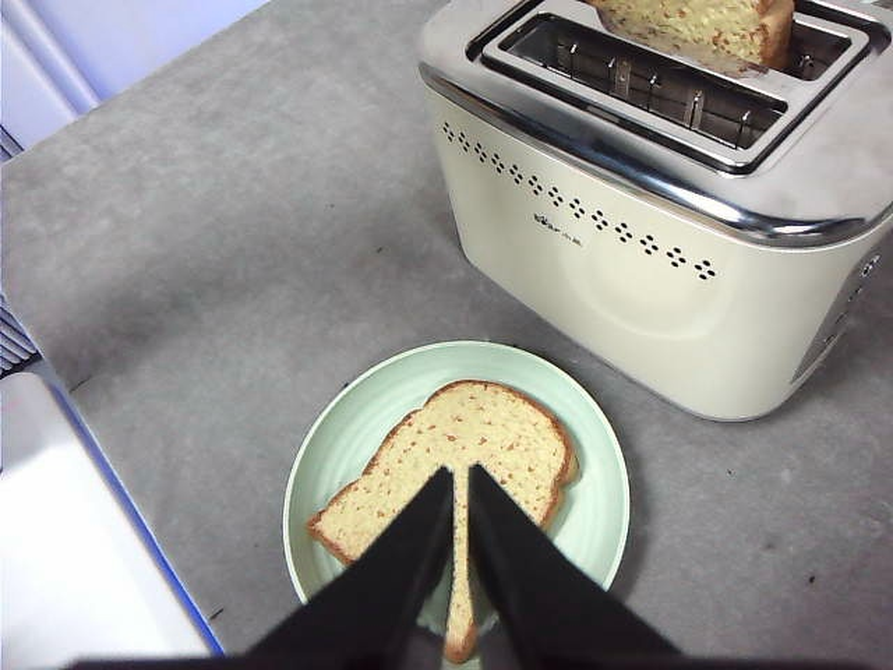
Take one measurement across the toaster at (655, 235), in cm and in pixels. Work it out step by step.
Physical size ≈ 19.4 cm
Edge pixels: (655, 41), (655, 392)
Size in the image = 392 - 41 = 351 px
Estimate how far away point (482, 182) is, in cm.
35.9
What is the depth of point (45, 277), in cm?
56.0
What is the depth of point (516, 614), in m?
0.073
